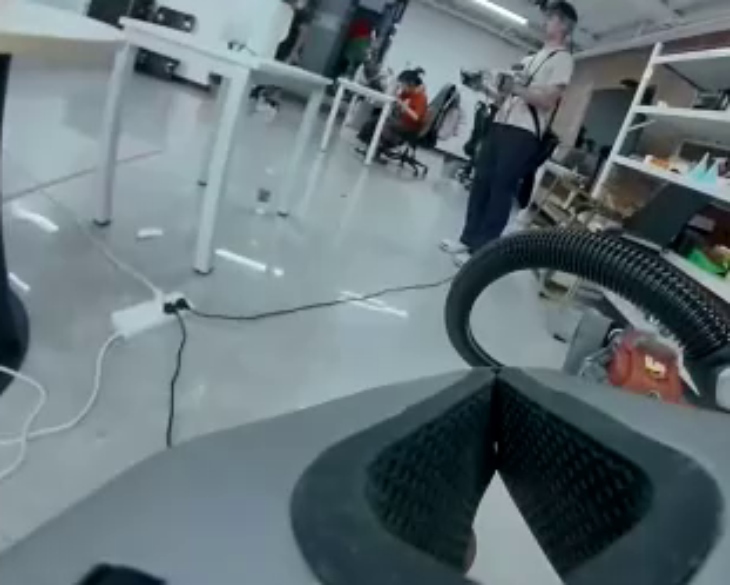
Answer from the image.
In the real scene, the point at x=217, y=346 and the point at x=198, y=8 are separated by 504 centimetres, point to point.
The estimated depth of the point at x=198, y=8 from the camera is 390 centimetres.
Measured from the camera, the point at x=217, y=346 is 114 centimetres away.
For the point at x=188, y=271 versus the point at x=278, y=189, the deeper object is the point at x=278, y=189.
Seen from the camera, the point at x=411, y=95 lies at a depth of 355 centimetres.
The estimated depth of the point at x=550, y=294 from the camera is 213 centimetres.
